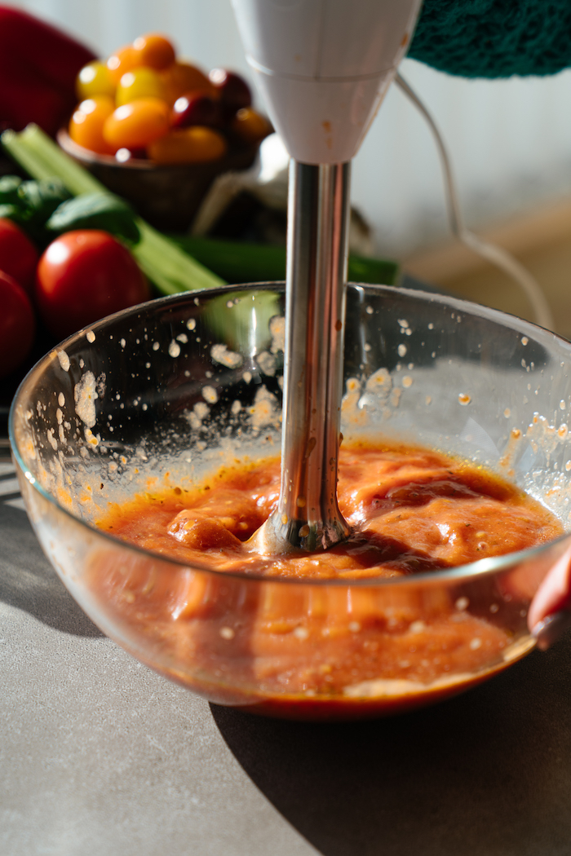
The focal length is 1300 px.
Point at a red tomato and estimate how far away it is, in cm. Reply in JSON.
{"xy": [86, 280], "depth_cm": 74.4}
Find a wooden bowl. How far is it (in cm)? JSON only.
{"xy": [158, 182], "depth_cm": 84.4}
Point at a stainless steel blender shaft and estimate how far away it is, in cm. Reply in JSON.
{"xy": [312, 359], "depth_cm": 53.5}
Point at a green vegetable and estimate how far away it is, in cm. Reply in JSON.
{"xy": [274, 262], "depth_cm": 82.1}
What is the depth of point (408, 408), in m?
0.66
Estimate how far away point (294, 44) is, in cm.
47.5
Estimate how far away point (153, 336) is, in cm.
61.8
